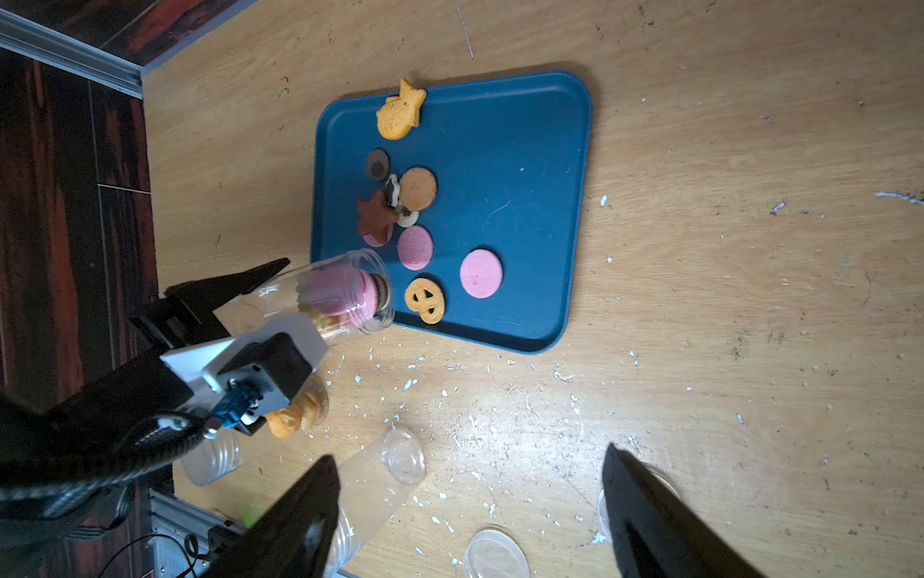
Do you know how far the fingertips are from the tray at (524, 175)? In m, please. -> 0.242 meters.
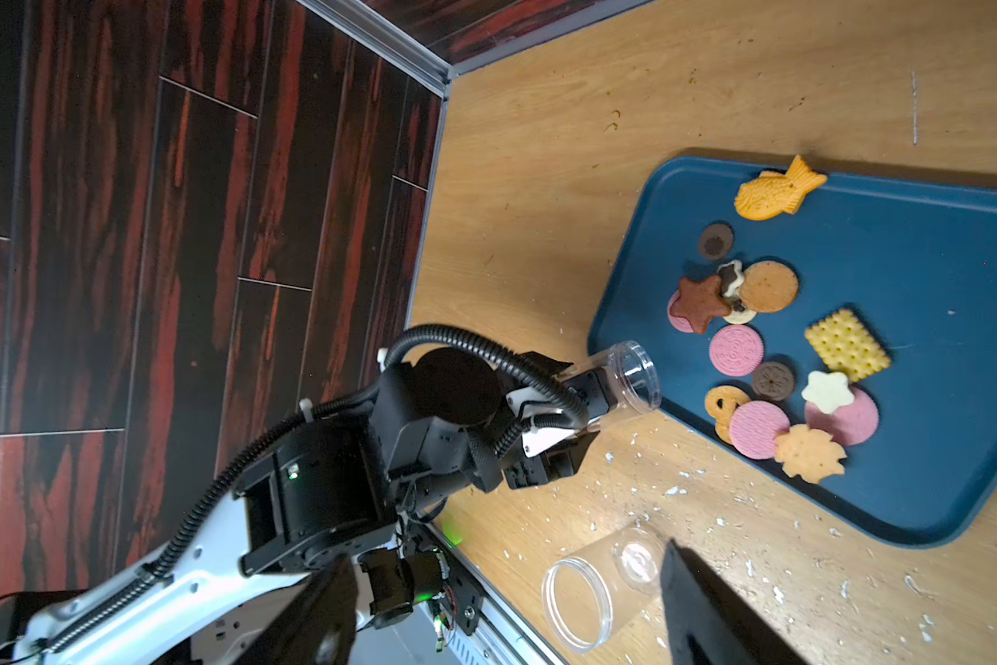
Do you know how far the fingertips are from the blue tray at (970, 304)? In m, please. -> 0.348 meters.
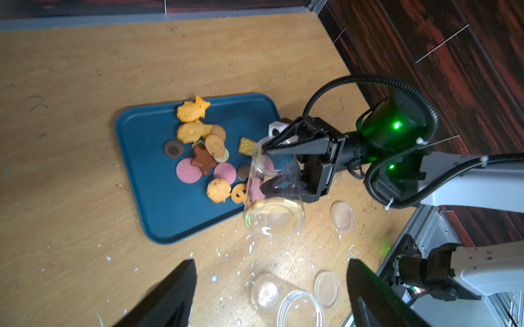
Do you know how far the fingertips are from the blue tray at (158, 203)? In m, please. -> 0.266 meters.
